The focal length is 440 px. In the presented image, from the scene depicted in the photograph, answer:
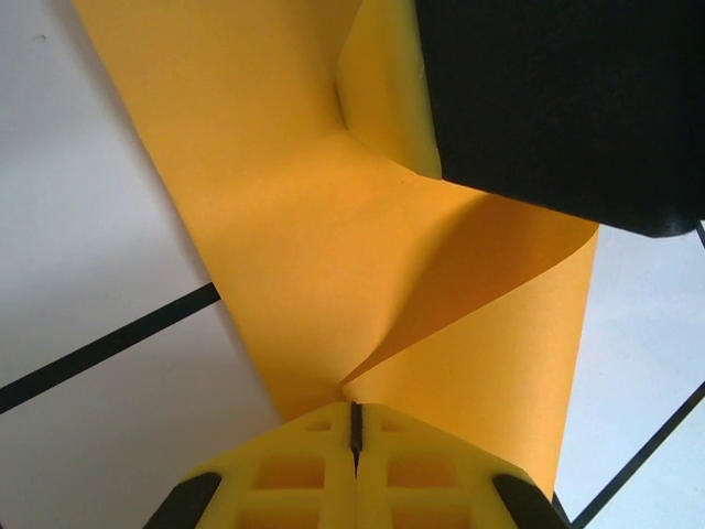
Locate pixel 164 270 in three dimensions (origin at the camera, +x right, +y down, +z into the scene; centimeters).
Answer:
(-3.7, 0.1, 8.6)

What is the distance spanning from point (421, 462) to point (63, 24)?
0.105 meters

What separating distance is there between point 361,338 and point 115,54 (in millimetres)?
78

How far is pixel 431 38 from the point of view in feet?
0.208

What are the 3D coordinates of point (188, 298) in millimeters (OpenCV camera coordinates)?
(-32, 6, 87)

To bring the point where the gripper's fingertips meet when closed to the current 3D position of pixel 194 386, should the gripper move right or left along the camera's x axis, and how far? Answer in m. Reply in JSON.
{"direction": "left", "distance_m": 0.032}

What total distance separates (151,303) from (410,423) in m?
0.055

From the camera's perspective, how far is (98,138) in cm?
8.4

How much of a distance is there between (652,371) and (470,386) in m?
0.071

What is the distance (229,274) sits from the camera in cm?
9.0

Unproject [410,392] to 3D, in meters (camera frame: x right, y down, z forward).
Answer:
(0.014, 0.029, 0.100)

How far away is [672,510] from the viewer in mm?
130

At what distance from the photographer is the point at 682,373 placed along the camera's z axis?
0.138 meters

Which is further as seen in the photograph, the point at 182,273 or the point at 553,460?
the point at 553,460

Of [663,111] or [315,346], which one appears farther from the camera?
[315,346]

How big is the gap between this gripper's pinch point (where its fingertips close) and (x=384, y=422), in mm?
14

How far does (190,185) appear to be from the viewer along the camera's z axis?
0.089m

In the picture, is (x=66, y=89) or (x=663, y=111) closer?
(x=663, y=111)

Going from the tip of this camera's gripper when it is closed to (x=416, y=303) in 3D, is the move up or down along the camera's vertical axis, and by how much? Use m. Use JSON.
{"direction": "up", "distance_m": 0.025}

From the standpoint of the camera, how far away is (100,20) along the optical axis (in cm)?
8.5

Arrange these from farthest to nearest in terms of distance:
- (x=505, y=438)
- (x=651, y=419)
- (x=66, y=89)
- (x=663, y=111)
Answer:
(x=651, y=419) > (x=505, y=438) > (x=66, y=89) > (x=663, y=111)

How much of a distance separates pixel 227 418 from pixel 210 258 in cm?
3.3

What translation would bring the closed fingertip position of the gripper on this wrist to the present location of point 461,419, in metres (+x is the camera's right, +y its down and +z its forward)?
(0.025, 0.002, 0.009)

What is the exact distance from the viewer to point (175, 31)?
9.0cm

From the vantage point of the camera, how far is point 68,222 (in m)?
0.081

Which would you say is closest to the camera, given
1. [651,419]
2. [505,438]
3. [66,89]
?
[66,89]

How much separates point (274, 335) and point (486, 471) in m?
0.048
